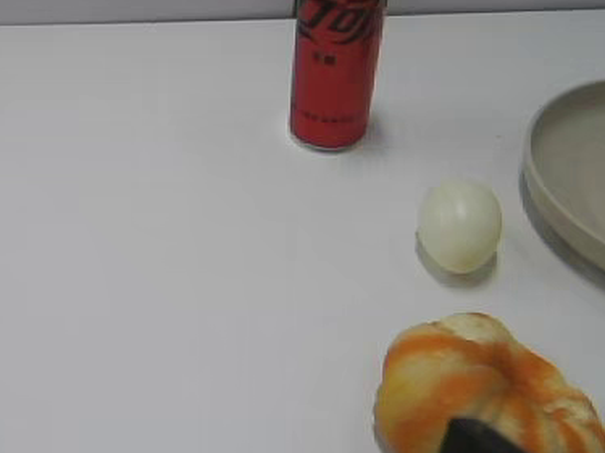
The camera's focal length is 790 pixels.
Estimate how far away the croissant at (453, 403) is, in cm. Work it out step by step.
Physical size: about 10.4 cm
Endpoints: (375, 403), (592, 403)
Size in pixels = 592 - 375 = 217 px
Distance from the camera = focal length * physical size / size in pixels = 790 * 10.4 / 217 = 37.9 cm
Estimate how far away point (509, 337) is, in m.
0.413
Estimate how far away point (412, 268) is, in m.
0.484
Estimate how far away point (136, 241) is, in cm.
50.8
